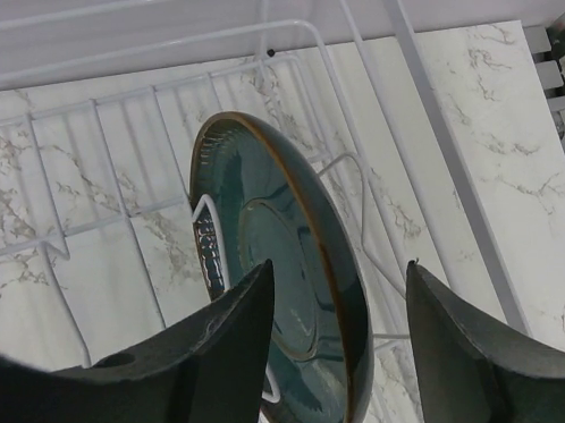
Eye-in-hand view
Q1. sideways move needed to align with the teal plate @ (328, 405)?
A1. 0.4 centimetres to the left

Q2. Is the dish rack @ (336, 165) beyond where the jaws end up after a 30 centimetres advance along their pointing direction?
A) Yes
B) No
A2. B

Q3. Gripper pointing at the dish rack @ (336, 165) with under 3 centimetres of offset from its axis?
A) No
B) Yes
A3. A

